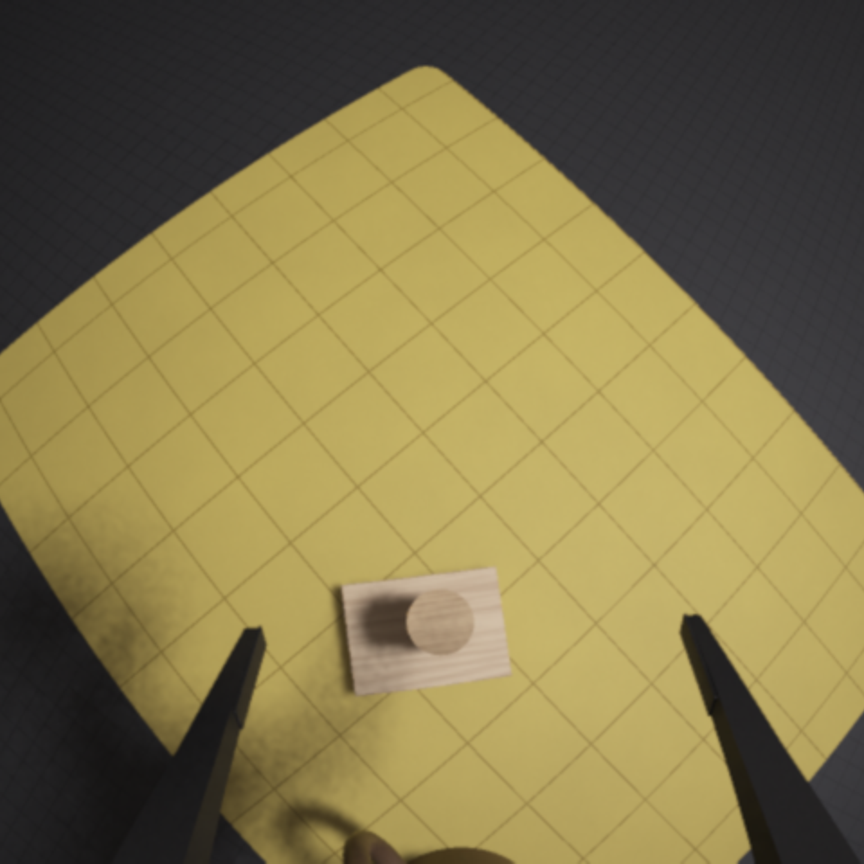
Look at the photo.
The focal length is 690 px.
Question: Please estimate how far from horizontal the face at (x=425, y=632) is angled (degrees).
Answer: About 0°

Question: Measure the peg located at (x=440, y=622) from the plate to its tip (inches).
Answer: About 2.1 inches

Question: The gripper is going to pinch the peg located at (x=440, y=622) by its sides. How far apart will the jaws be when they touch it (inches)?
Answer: About 0.9 inches

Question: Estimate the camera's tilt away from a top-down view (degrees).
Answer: About 16°

